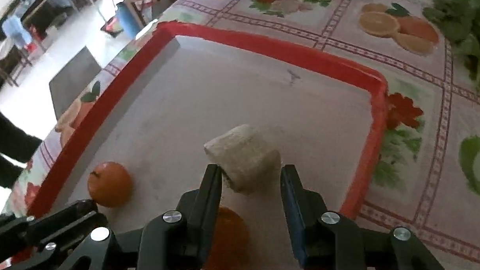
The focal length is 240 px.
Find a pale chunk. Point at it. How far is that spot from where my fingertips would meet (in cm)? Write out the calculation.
Where the fingertips would meet: at (249, 176), depth ~ 12.9 cm
Pale chunk: at (244, 157), depth ~ 11.5 cm
Ahead = object depth - fingertip depth = 11.5 - 12.9 = -1.4 cm
Right of the fingertips ~ -0.3 cm
Down from the fingertips ~ -1.3 cm
Distance = sqrt(ahead**2 + right**2 + down**2) = sqrt((-1.4)**2 + (-0.3)**2 + (-1.3)**2) = 1.9 cm
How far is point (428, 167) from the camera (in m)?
0.122
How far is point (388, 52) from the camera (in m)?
0.180
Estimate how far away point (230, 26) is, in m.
0.241
